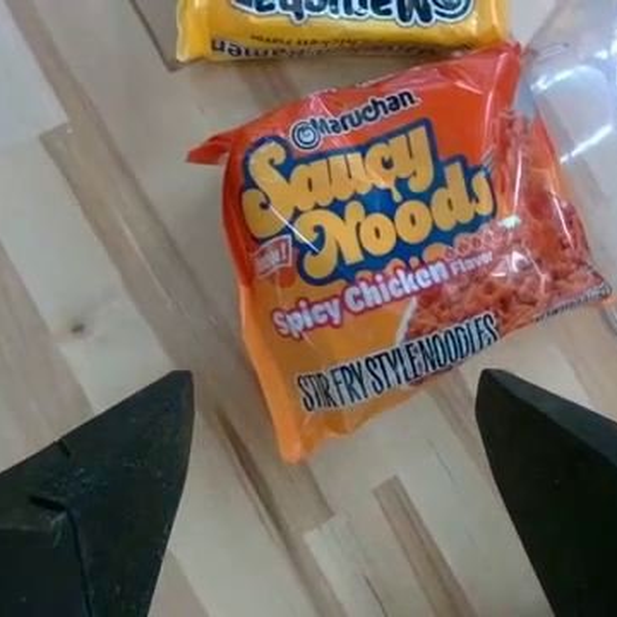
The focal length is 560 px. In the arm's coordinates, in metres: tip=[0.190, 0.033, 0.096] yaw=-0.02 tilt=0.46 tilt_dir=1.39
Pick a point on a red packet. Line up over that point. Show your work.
Red packet: pixel (395, 240)
Going straight down, the gripper lands at: (305, 382)
Offset right in the picture ≈ 0.029 m
Offset up in the picture ≈ 0.049 m
Picture right, in the arm's axes = (cos(yaw), sin(yaw)) = (cos(-0.02), sin(-0.02)) = (1.000, -0.020)
Picture up, in the arm's axes = (-sin(yaw), cos(yaw)) = (0.020, 1.000)
Move = offset right × picture right + offset up × picture up = 0.029 × (1.000, -0.020) + 0.049 × (0.020, 1.000) = (0.030, 0.048) m
Goal = tip + move = (0.190, 0.033) + (0.030, 0.048) = (0.220, 0.081) m
Length of the move = √(0.030² + 0.048²) = 0.057 m
Lined up already (within 0.02 m)? 0.057 ≥ 0.02, so no
